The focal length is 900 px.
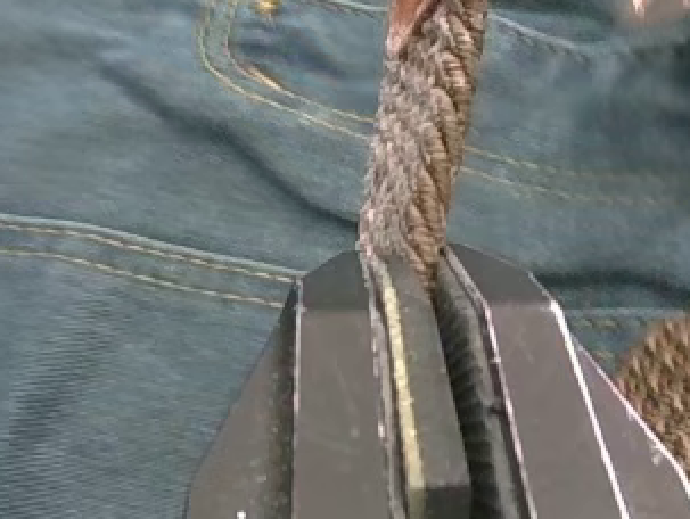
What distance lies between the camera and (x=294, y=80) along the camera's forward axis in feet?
0.608

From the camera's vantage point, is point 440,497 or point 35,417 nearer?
point 440,497

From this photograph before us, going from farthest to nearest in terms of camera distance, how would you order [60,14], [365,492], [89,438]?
[60,14], [89,438], [365,492]

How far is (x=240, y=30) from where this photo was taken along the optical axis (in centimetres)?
19.1

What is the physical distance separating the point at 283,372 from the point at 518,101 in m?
0.130

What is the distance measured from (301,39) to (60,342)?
0.264 ft

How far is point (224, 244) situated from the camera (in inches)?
6.59

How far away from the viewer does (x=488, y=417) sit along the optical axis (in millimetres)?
67

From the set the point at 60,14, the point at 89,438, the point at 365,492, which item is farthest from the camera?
the point at 60,14

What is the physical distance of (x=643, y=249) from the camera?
0.171m

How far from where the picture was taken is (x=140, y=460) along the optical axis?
0.149m

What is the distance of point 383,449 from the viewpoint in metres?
0.064

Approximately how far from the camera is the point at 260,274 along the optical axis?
0.165m

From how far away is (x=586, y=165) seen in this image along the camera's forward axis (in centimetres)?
18.0

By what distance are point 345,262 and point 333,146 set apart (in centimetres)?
9.6

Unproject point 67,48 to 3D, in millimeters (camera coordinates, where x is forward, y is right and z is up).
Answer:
(186, -57, 43)

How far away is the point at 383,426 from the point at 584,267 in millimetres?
112

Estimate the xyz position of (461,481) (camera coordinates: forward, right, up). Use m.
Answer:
(0.063, 0.008, -0.015)

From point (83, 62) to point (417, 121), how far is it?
4.50 inches

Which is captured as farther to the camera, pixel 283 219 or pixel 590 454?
pixel 283 219

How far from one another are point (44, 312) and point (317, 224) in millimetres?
51

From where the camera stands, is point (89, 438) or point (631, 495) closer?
point (631, 495)

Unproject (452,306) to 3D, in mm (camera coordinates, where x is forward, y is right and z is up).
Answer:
(79, 9, -4)
